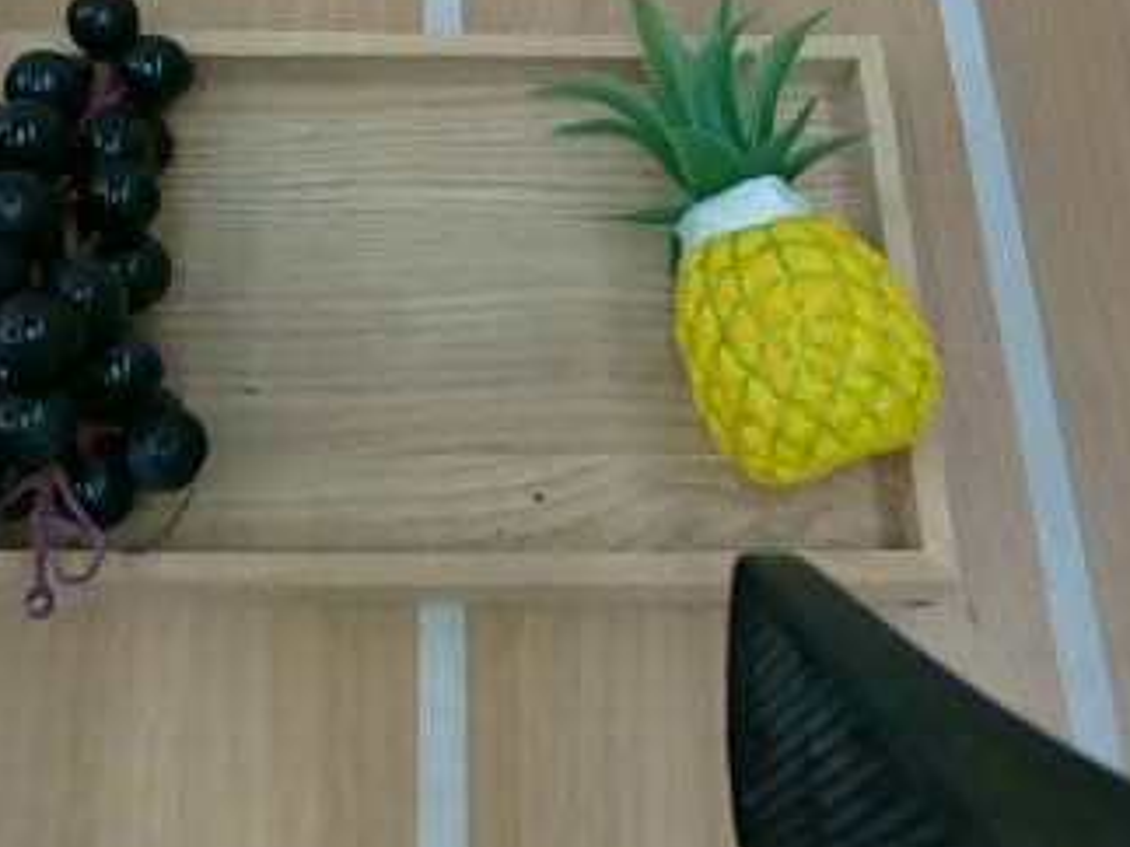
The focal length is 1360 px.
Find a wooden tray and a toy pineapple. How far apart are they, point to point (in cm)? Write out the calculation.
Wooden tray: pixel (414, 334), depth ≈ 37.5 cm
Toy pineapple: pixel (813, 355), depth ≈ 31.5 cm
Difference in the image plane ≈ 9.7 cm
Depth difference = 37.5 − 31.5 = 6.0 cm
Straight-line distance = √(difference in the image plane² + depth difference²) = √(9.7² + 6.0²) = 11.4 cm
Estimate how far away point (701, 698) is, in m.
0.344
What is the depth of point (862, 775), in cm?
8.4
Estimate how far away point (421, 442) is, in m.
0.363
